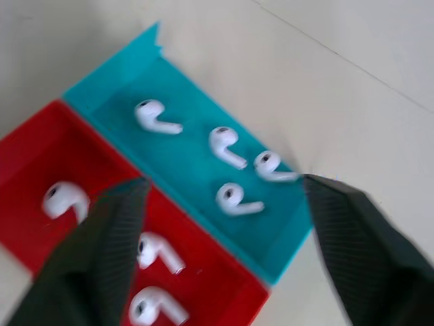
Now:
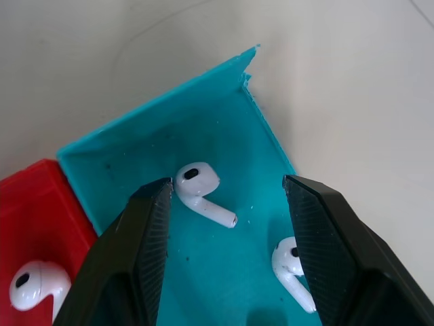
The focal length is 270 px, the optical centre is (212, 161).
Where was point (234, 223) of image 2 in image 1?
[180, 128]
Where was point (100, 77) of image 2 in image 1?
[63, 72]
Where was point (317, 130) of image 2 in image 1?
[214, 70]
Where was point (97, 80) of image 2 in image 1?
[61, 74]
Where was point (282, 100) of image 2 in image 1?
[187, 58]
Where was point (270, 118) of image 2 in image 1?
[183, 70]
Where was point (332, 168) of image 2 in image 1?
[231, 89]
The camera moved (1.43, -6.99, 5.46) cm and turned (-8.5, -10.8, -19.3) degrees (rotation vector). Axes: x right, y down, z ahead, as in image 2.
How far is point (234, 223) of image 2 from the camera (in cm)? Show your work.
Match in image 1: (180, 128)
Lens distortion: small
With the camera's turn undone = (180, 128) rotated by (8.5, 10.8, 19.3) degrees = (250, 87)
Parallax in y = 87 - 223 = -136 px
Pixels from centre = 87 - 161 = -74 px
Depth = (focal length * move down - pixels from centre * move ahead) / parallax = (270 * (-6.99) - (-74) * 5.46) / (-136) = (-1887.3 - (-404.04)) / (-136) = -1483.26 / (-136) = 10.9 cm
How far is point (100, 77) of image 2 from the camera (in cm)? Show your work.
Match in image 1: (63, 72)
Lens distortion: small
With the camera's turn undone = (63, 72) rotated by (8.5, 10.8, 19.3) degrees = (158, -3)
Parallax in y = -3 - 77 = -80 px
Pixels from centre = -3 - 161 = -164 px
Depth = (focal length * move down - pixels from centre * move ahead) / parallax = (270 * (-6.99) - (-164) * 5.46) / (-80) = (-1887.3 - (-895.44)) / (-80) = -991.86 / (-80) = 12.4 cm
